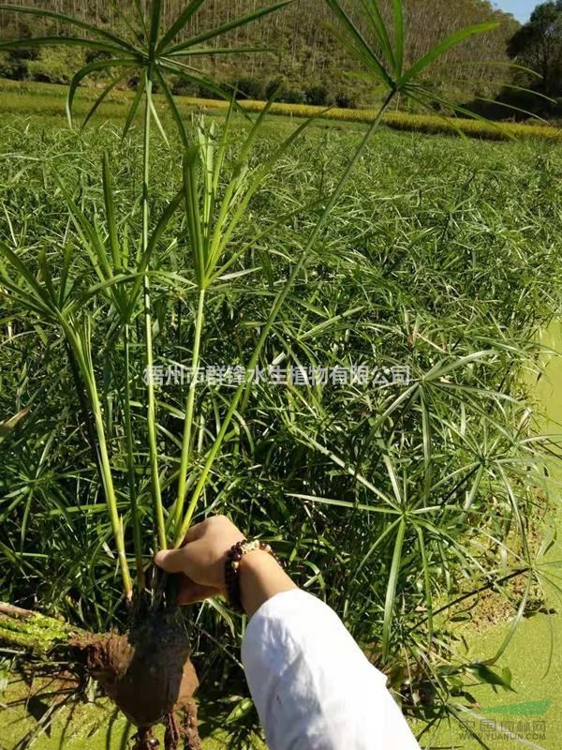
(1) open gripper how much for the plant root ball at (146, 668)?
a. 9.9cm b. 6.0cm
Solution: a. 9.9cm
(2) Tell me how far it is between the plant root ball at (146, 668) and the beaded bracelet at (235, 567).
a. 37.1cm b. 17.1cm
Solution: b. 17.1cm
(3) quick check: the green stem at (149, 335) or the beaded bracelet at (235, 567) closer to cam?
a. the green stem b. the beaded bracelet
Solution: b. the beaded bracelet
